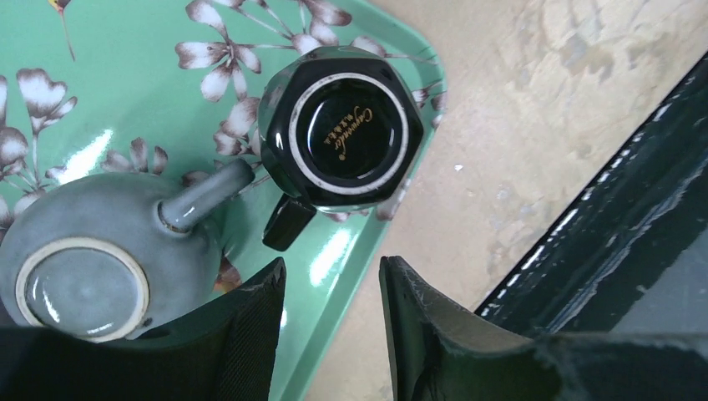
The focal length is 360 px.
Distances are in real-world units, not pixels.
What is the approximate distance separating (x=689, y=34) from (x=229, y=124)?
1.175 ft

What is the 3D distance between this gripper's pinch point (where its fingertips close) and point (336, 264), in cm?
12.4

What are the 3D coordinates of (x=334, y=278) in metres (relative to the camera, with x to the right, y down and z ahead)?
(-0.019, 0.057, 0.273)

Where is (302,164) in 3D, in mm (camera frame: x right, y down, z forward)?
(-22, -15, 138)

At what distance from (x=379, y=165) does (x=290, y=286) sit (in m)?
0.157

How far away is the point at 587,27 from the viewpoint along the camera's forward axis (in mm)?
267

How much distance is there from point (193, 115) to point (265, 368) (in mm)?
180

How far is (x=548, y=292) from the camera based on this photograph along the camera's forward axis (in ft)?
1.007

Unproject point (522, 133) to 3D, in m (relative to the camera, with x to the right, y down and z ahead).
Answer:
(0.126, -0.055, 0.276)

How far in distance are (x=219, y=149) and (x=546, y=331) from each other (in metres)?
0.305

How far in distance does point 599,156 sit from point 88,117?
14.67 inches

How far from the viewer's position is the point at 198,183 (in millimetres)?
180

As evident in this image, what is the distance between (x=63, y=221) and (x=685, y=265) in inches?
17.94

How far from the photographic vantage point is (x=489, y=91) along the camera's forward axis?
265 mm

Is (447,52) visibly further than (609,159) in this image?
No

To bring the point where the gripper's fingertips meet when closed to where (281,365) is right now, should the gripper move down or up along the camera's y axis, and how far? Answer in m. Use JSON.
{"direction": "down", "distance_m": 0.102}

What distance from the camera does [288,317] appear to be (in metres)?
0.273

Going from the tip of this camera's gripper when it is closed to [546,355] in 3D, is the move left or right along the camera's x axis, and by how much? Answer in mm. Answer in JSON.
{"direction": "right", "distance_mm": 26}

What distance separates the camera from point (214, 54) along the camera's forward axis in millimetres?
226

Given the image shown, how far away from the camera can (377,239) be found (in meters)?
0.256

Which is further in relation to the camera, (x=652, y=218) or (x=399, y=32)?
(x=652, y=218)

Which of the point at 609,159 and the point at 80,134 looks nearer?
the point at 80,134

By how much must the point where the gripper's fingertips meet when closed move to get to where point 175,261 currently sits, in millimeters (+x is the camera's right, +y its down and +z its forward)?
(-80, 3, 22)

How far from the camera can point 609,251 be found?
1.008 ft

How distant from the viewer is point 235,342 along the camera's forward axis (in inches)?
3.33
